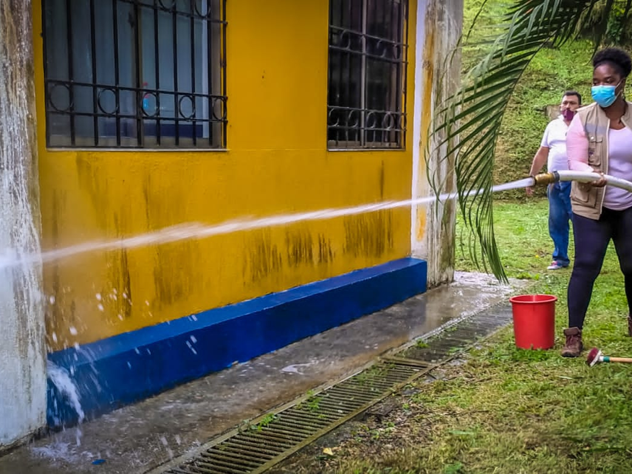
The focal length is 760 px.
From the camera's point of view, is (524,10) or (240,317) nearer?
(524,10)

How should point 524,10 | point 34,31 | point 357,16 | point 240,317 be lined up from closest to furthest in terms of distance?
point 524,10 → point 34,31 → point 240,317 → point 357,16

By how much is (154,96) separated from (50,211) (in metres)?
1.00

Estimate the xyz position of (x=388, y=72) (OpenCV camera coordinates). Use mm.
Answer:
(590, -1346, 6219)

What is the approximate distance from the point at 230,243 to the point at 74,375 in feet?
4.42

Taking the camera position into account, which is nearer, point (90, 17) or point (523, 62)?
point (523, 62)

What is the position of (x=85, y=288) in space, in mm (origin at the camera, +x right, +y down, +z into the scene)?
(-1124, 252, 3837)

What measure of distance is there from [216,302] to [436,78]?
9.64 feet

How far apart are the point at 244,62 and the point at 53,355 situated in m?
2.01

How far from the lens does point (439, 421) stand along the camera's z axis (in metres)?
3.57

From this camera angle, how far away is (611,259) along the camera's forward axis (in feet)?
26.2

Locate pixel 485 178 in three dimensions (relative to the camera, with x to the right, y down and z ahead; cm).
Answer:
(69, -24, 306)

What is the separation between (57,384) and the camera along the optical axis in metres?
3.51

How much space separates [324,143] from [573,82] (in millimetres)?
10424

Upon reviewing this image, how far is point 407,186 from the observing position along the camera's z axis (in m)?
6.57

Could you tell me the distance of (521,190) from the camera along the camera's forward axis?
534 inches

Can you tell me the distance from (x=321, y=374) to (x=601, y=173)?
198 centimetres

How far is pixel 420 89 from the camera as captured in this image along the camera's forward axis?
6.44 m

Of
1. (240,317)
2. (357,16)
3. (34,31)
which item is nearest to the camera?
(34,31)

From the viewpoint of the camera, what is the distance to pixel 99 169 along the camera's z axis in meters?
3.81

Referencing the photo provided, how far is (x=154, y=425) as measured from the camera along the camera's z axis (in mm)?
3639

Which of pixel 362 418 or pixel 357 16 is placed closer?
pixel 362 418

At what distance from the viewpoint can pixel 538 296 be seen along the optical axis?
465 centimetres
